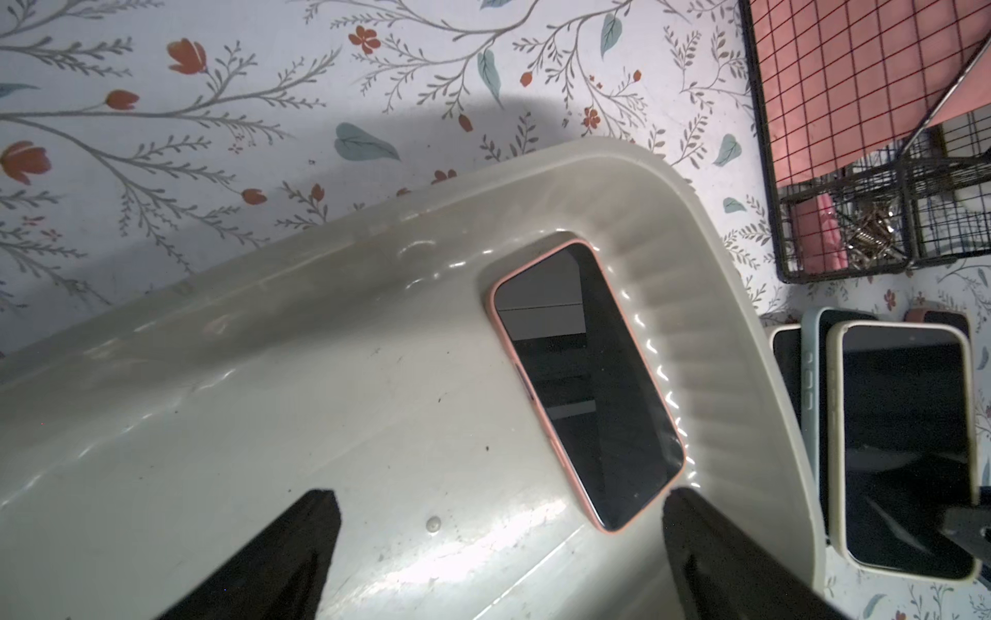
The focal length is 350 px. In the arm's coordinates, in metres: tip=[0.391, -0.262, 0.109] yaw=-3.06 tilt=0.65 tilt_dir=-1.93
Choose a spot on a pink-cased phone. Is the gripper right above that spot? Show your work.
Pink-cased phone: pixel (576, 242)
Where the gripper would land: (441, 434)
Gap right in the image ≈ 0.075 m
Gap up in the image ≈ 0.099 m
Image right, in the arm's axes = (cos(yaw), sin(yaw)) = (cos(-3.06), sin(-3.06)) = (-0.997, -0.082)
Image up, in the arm's axes = (-sin(yaw), cos(yaw)) = (0.082, -0.997)
Move = gap right × image right + gap up × image up = 0.075 × (-0.997, -0.082) + 0.099 × (0.082, -0.997) = (-0.067, -0.105) m
Target = tip + move = (0.391, -0.262) + (-0.067, -0.105) = (0.324, -0.367) m
Length of the move = √((-0.067)² + (-0.105)²) = 0.125 m
Lined up (within 0.02 m)? 0.125 ≥ 0.02, so no
